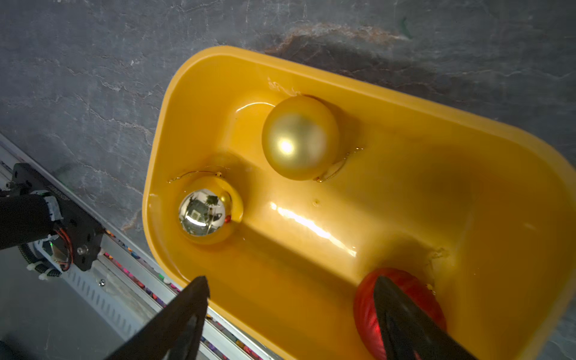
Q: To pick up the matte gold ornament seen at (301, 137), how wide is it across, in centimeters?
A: 5.5
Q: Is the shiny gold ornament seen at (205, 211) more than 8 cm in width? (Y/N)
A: N
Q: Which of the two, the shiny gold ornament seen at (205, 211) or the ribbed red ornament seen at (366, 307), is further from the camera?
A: shiny gold ornament
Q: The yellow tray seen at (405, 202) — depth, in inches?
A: 6.4
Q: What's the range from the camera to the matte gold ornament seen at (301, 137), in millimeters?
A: 136
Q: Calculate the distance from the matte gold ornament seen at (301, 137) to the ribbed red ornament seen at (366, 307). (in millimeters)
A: 119
